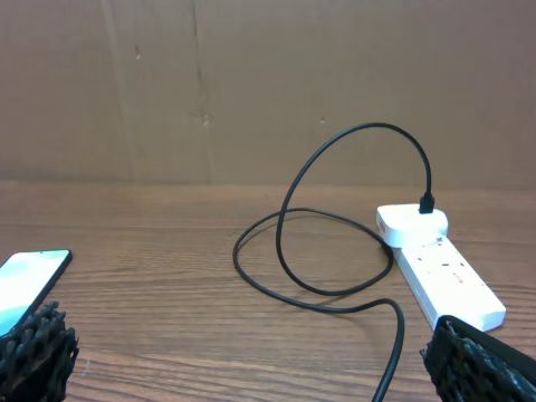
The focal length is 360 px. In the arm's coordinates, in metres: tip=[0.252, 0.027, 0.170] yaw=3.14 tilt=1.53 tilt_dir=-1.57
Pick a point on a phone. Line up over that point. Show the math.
Phone: at (10, 295)
Going straight down, the gripper lands: below the picture
Offset right in the picture ≈ -0.267 m
Offset up in the picture ≈ 0.224 m
Picture right, in the arm's axes = (cos(yaw), sin(yaw)) = (cos(3.14), sin(3.14)) = (-1.000, 0.002)
Picture up, in the arm's axes = (-sin(yaw), cos(yaw)) = (-0.002, -1.000)
Move = offset right × picture right + offset up × picture up = -0.267 × (-1.000, 0.002) + 0.224 × (-0.002, -1.000) = (0.267, -0.225) m
Goal = tip + move = (0.252, 0.027) + (0.267, -0.225) = (0.519, -0.198) m
Length of the move = √(0.267² + (-0.225)²) = 0.349 m
Lined up before the move (within 0.02 m)? 0.349 ≥ 0.02, so no
